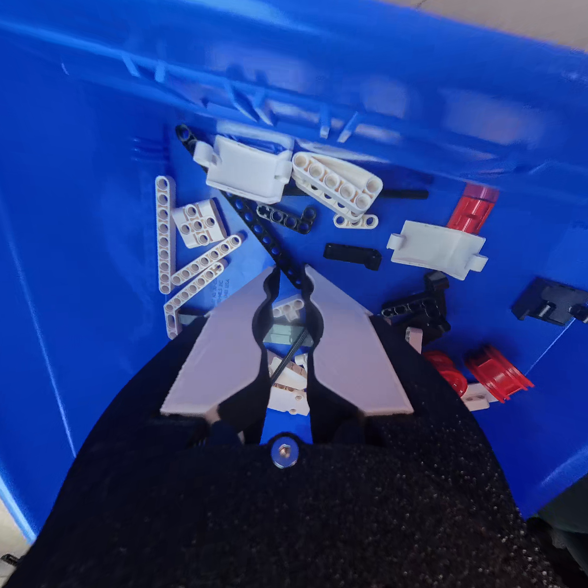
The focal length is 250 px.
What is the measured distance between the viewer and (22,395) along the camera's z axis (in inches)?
3.78

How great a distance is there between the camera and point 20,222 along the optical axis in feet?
0.263

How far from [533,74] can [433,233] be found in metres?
0.111

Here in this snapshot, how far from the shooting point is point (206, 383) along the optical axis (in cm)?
7.0

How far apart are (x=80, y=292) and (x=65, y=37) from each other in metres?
0.090

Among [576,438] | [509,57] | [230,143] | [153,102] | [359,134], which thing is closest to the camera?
[509,57]

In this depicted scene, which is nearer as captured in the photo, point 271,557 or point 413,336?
point 271,557

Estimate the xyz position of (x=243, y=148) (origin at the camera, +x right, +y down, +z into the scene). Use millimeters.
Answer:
(-24, -70, 119)

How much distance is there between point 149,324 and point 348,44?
175 mm

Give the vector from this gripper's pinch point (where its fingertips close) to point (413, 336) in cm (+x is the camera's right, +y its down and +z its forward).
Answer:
(7.7, 4.2, 0.7)

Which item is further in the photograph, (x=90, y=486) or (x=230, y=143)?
(x=230, y=143)

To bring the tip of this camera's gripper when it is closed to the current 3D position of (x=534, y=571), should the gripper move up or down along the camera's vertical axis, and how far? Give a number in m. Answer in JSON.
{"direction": "down", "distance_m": 0.059}

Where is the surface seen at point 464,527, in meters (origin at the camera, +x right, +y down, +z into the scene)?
(0.029, 0.040, 0.042)

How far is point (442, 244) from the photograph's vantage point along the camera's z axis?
0.137 m

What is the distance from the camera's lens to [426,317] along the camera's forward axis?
0.525 feet

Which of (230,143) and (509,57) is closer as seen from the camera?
(509,57)

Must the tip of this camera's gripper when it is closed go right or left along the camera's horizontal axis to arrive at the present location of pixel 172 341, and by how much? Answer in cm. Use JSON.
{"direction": "left", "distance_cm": 4.2}

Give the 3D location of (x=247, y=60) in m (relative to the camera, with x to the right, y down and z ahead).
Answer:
(-0.008, -0.042, 0.044)

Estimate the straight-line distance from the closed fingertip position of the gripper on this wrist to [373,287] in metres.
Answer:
0.052

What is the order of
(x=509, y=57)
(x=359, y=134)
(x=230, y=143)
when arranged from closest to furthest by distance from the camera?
(x=509, y=57), (x=359, y=134), (x=230, y=143)

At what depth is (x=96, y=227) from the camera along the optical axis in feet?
0.352

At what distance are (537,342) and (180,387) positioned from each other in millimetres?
216

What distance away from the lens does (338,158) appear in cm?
10.3

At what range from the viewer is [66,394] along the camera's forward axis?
0.115m

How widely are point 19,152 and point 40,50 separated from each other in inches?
1.14

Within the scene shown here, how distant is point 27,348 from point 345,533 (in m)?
0.123

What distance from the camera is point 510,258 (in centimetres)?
14.2
